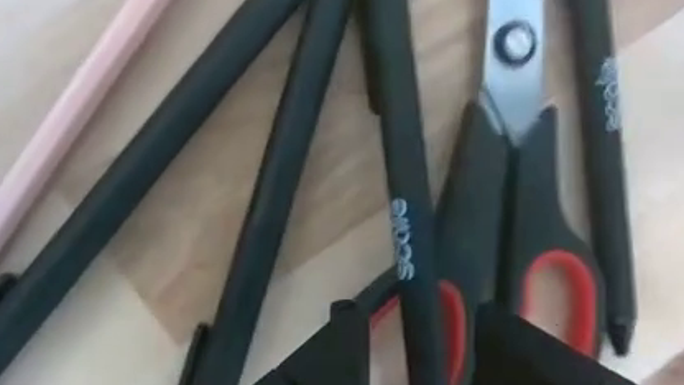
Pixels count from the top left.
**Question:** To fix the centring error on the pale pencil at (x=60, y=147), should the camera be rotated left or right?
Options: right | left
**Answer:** left

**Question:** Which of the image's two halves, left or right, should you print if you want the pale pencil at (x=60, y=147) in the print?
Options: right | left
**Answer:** left

